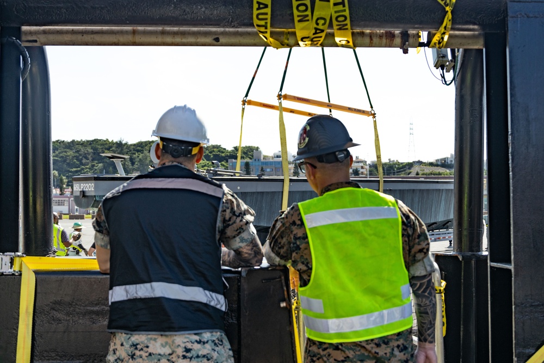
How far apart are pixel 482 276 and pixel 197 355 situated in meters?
2.66

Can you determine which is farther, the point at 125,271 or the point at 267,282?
the point at 267,282

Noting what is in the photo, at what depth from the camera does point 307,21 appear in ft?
10.5

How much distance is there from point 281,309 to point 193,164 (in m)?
1.07

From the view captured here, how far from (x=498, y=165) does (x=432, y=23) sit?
1.05 m

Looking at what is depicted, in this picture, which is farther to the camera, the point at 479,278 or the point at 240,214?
the point at 479,278

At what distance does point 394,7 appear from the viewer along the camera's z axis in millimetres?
3221

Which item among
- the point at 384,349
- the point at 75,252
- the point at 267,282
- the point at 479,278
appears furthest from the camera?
the point at 75,252

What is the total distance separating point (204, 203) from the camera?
2.30 meters

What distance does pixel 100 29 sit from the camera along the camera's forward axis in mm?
3400

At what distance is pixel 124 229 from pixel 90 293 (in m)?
0.98

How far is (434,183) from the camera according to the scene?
2131 cm

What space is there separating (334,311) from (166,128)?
121cm

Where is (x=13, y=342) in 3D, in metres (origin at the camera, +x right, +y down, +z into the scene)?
(-1.59, 0.99, 3.04)

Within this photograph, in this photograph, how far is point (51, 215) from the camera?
3.93 metres

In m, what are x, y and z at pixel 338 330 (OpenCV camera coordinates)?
(0.30, 0.68, 2.26)

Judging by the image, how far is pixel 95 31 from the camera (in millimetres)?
3398

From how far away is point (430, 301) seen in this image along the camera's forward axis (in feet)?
8.08

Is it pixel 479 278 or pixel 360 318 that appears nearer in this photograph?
pixel 360 318

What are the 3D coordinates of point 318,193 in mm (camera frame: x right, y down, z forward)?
(241, 62, 2561)

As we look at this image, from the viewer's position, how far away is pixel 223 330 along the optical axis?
7.80 feet

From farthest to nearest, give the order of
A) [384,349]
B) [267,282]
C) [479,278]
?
[479,278], [267,282], [384,349]

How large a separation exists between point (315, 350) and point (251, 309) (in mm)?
692
